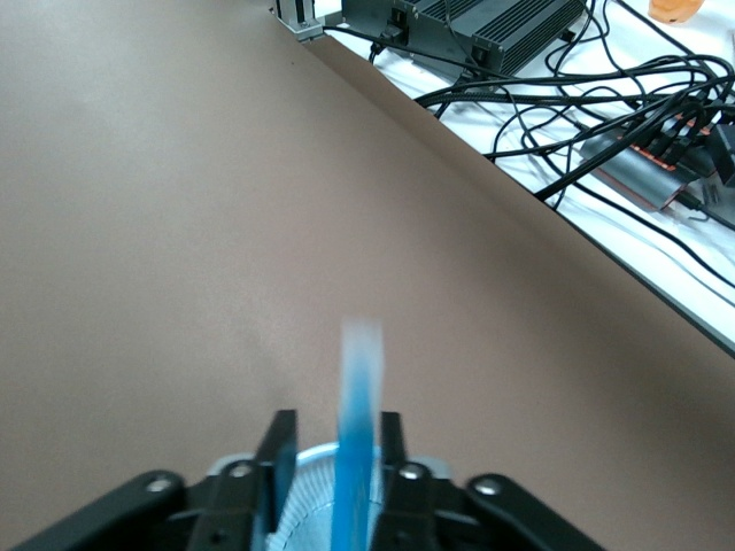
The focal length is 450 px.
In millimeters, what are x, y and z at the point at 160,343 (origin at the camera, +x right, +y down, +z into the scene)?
(-149, 47, 314)

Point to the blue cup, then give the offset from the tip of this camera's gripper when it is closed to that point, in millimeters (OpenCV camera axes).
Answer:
[308, 497], offset (-18, 44, 43)

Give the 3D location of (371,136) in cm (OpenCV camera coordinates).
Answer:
(0.1, -14.3, 44.8)

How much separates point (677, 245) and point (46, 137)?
600mm

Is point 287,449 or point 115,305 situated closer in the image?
point 287,449

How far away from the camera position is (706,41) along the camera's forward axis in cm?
58.1

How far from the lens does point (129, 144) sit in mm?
434

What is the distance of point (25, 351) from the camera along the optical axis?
0.308 meters

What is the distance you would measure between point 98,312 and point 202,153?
18.3 centimetres

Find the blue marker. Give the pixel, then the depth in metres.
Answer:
[358,436], 0.155 metres

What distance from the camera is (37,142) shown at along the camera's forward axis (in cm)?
43.1

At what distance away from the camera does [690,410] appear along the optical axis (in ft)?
0.960

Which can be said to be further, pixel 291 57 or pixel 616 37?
pixel 616 37

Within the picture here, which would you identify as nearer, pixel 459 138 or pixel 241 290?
pixel 241 290

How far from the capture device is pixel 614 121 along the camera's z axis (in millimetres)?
410

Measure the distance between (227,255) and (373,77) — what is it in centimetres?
28.4

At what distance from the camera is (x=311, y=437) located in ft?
0.917

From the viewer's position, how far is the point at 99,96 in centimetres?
47.6

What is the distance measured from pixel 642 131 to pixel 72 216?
1.578 feet
